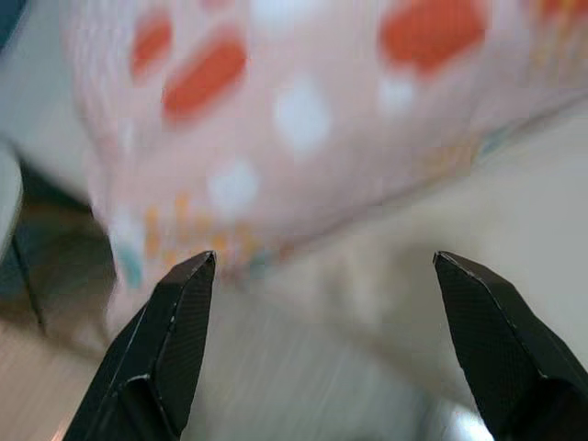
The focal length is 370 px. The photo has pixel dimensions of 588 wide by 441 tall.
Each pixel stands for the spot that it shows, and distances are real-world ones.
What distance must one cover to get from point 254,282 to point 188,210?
0.076 metres

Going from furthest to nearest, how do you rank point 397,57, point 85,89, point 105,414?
1. point 85,89
2. point 397,57
3. point 105,414

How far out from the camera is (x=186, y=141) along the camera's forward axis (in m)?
0.240

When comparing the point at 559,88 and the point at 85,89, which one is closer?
the point at 559,88

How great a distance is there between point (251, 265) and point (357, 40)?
159 mm

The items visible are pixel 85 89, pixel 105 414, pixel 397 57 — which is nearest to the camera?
pixel 105 414

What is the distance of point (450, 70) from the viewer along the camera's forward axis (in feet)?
0.654

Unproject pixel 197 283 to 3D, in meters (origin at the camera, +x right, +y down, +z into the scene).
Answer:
(-0.024, 0.017, 0.095)

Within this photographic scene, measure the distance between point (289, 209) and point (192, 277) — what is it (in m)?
0.150

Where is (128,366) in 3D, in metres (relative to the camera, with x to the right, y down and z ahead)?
(-0.030, 0.027, 0.067)

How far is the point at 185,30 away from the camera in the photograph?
0.841 ft

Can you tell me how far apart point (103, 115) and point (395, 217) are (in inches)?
9.30

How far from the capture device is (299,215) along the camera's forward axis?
24.3cm

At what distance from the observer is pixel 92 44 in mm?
320

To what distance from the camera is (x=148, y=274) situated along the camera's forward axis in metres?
0.261

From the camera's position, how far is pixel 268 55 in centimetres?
22.0

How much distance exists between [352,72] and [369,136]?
0.037 m

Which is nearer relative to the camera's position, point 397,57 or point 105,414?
point 105,414

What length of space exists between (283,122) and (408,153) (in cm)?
7.8

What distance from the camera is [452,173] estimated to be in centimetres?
25.4

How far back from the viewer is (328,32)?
0.208 metres

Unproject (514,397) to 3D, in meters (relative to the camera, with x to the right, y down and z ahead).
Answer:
(0.043, 0.036, 0.073)
